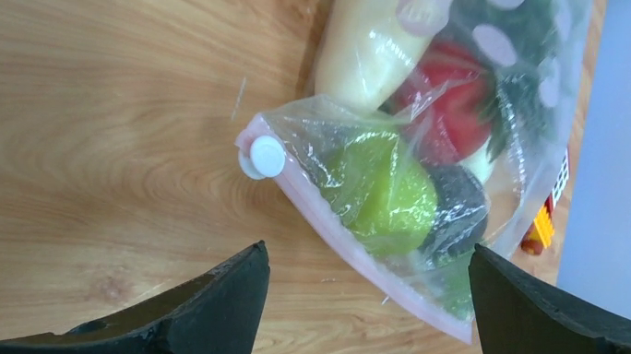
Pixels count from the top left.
Two claims: the long white radish seen at (375,37) is to the left of the white slider seen at (262,157), or the long white radish seen at (375,37) is to the right of the white slider seen at (262,157), from the camera's view. Which direction appears in the false claim: left or right?
A) left
B) right
Answer:
A
Does the red apple seen at (454,97) appear somewhere other than right of the photo's centre?
A) yes
B) no
Answer:
B
With 12 o'clock as straight ahead, which is closer to the direction of the red apple seen at (454,97) for a viewer in front of the camera looking back at it: 9 o'clock or 3 o'clock?
A) 9 o'clock
B) 3 o'clock
Answer:
A
For someone facing the camera, would it be right to tell them the green pear seen at (385,189) is on their right compared to the white slider seen at (262,157)?
A) yes
B) no
Answer:
B
